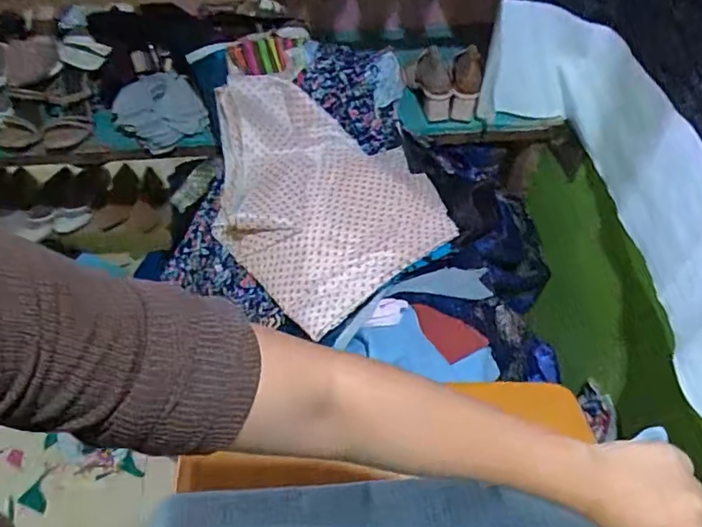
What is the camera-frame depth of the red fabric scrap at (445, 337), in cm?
85.8
